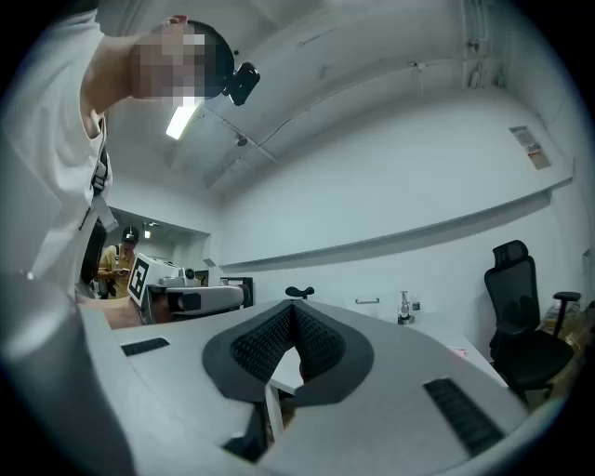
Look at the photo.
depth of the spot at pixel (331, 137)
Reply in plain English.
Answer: Relative to the camera, the spot at pixel (331, 137) sits at a depth of 5.2 feet.
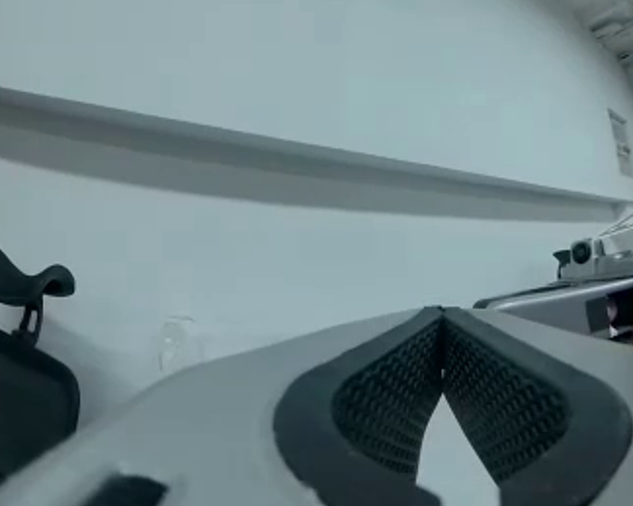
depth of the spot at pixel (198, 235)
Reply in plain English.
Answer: Relative to the camera, the spot at pixel (198, 235) sits at a depth of 2.9 feet.
